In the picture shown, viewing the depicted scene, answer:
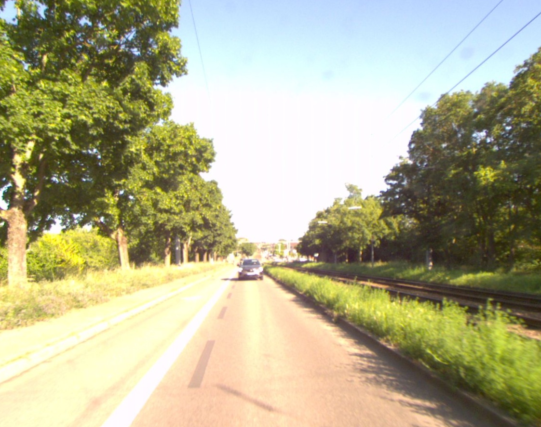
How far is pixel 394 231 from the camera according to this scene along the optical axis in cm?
6623

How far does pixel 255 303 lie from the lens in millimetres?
15977

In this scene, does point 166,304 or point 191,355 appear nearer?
point 191,355

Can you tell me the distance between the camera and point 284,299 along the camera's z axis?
17.0 meters

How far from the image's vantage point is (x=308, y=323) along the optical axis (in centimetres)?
1084

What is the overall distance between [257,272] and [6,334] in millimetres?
23882

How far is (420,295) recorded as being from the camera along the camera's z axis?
55.9 ft

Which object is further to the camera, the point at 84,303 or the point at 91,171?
the point at 91,171

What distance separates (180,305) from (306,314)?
5422 mm

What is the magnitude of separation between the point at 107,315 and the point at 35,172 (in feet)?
17.4

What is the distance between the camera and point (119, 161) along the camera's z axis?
13.2 meters

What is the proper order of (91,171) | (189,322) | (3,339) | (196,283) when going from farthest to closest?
(196,283), (91,171), (189,322), (3,339)

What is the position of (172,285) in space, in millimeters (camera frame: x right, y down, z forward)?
(-5928, 4341, 25625)

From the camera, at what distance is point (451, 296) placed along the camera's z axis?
53.6ft

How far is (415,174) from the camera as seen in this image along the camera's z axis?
3905 centimetres

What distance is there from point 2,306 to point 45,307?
1.13 m

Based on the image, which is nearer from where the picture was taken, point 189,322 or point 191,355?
point 191,355

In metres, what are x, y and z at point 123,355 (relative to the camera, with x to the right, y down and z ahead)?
(-2.72, 2.59, 7.64)

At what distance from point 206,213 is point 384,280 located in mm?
14285

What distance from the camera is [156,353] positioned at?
767 cm

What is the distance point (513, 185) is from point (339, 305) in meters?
17.9

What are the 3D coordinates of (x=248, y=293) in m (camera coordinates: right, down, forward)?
(-1.11, 3.72, 19.80)

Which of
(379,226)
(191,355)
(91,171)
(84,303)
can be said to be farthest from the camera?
(379,226)
